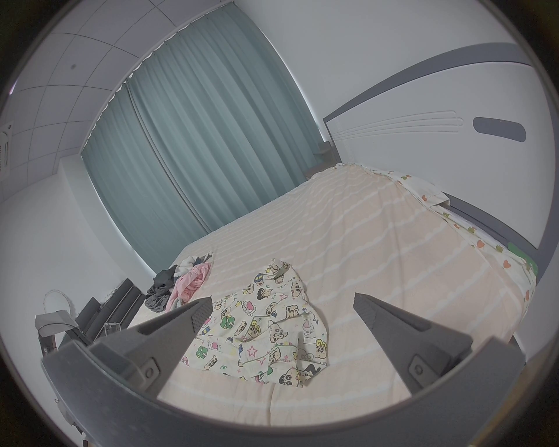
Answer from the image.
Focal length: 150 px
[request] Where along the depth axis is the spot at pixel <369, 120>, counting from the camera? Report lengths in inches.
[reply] About 23.2 in from the camera.
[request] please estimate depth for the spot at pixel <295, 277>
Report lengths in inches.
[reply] I'd estimate 17.9 in.
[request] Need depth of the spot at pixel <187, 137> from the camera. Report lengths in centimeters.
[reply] It's about 137.0 cm away.
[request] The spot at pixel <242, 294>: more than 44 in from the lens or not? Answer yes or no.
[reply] no
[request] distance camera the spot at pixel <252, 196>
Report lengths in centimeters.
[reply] The camera is 170.2 cm from the spot at pixel <252, 196>.
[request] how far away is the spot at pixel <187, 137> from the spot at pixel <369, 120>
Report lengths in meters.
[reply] Around 1.715 m.
